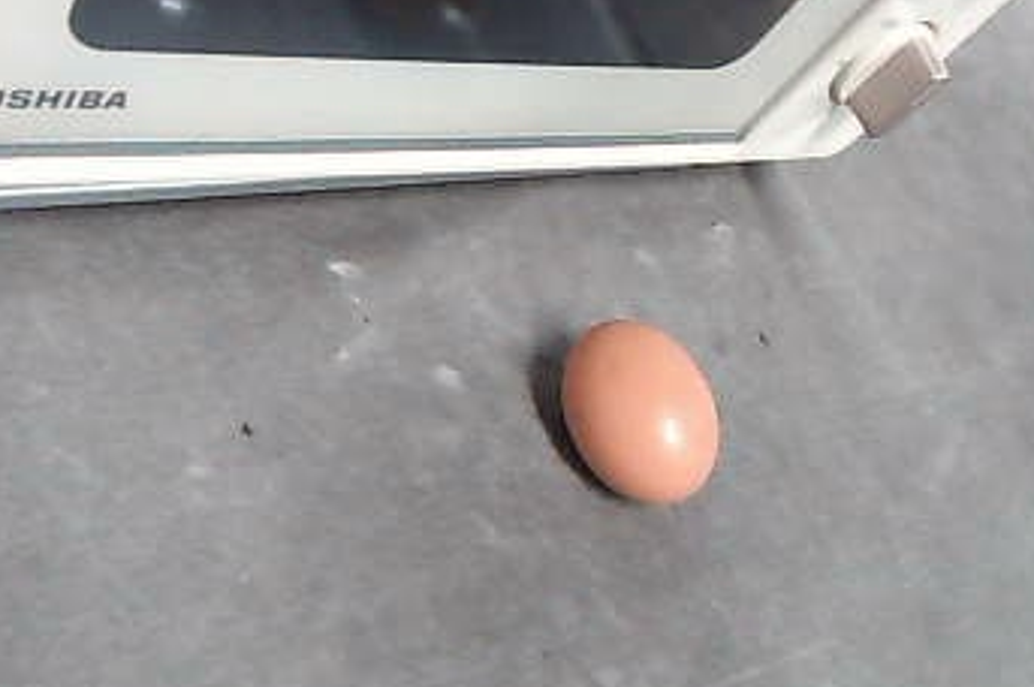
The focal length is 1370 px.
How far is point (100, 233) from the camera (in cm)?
37.2
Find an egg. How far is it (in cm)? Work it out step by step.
Location: (637, 402)
Opposite edges: (597, 325), (684, 498)
Size in pixels = sqrt((684 - 597)^2 + (498 - 325)^2) = 194 px
True size: about 5.9 cm
Distance from the camera = focal length * true size / size in pixels = 1370 * 5.9 / 194 = 41.7 cm
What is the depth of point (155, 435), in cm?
35.2
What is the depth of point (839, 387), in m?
0.508
